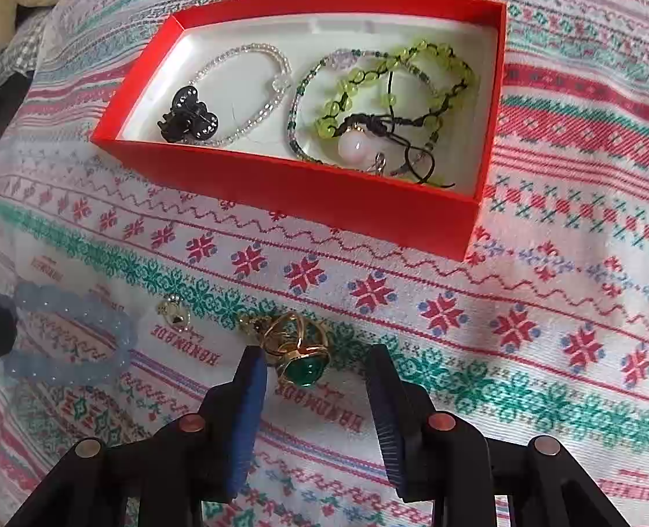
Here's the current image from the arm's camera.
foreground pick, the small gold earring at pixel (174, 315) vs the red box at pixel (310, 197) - The red box.
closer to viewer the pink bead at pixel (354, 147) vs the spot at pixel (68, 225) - The pink bead at pixel (354, 147).
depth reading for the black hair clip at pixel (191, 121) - 5.3 inches.
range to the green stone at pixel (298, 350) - 4.7 inches.
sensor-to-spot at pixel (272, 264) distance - 5.9 inches.
